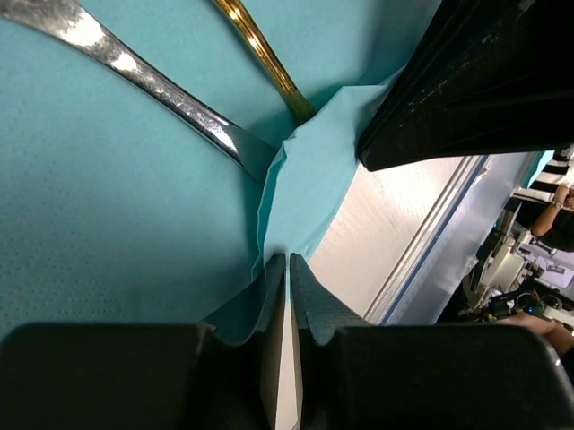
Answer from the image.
<question>From the camera's view, which side of the utensil at (60, 18) should I push, left or right, to slide it toward the gold spoon at (303, 111)?</question>
<answer>left</answer>
<question>Which side of the utensil at (60, 18), left or right from the camera's view, can a gripper come in from sideways with no risk of bumping the gold spoon at (303, 111)?</question>
<answer>left</answer>
<question>If a photographer sorted just the gold spoon at (303, 111) and the utensil at (60, 18) into near and far layers, would the gold spoon at (303, 111) go in the foreground or the background?</question>
<answer>the background</answer>
<question>Comparing closeness to the camera, which of these claims is accurate: the utensil at (60, 18) is nearer or the gold spoon at (303, 111) is nearer?</question>
<answer>the utensil is nearer</answer>
